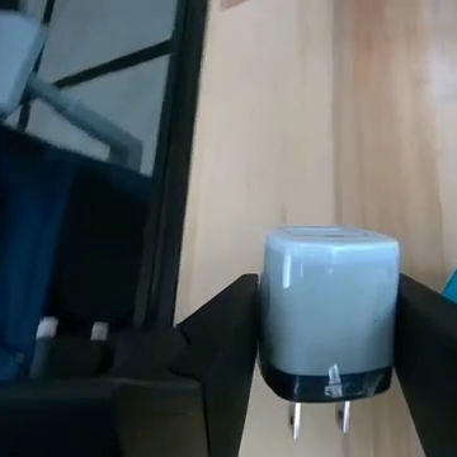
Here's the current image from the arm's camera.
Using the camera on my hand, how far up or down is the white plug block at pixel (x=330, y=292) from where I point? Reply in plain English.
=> In the tool frame, the up-or-down offset from the tool line to the white plug block at pixel (x=330, y=292) is 1.4 centimetres up.
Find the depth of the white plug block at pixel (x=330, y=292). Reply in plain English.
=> The white plug block at pixel (x=330, y=292) has a depth from the camera of 8.4 centimetres.
